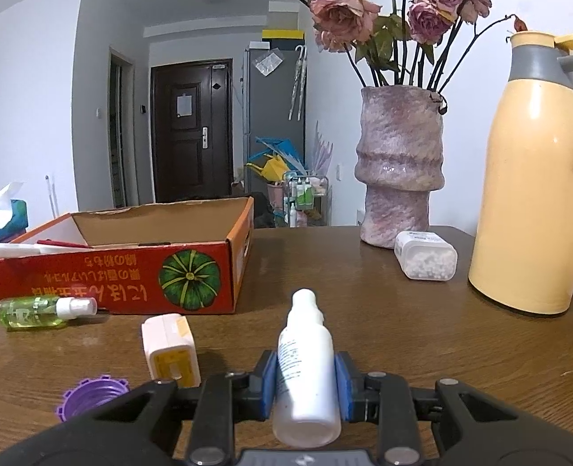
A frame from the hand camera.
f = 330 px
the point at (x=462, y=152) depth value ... 71 centimetres.
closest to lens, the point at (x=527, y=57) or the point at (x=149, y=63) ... The point at (x=527, y=57).
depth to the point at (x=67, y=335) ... 26 centimetres.
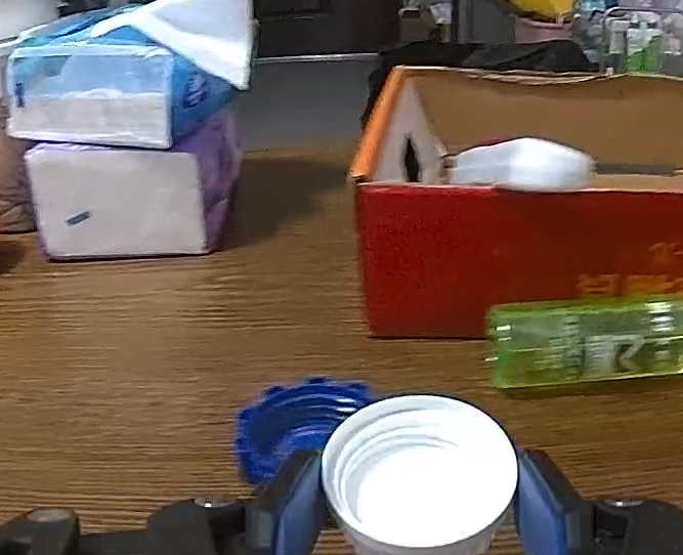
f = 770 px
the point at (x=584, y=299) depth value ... 30 centimetres.
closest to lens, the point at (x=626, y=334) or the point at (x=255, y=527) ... The point at (x=255, y=527).
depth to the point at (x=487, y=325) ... 29 centimetres.
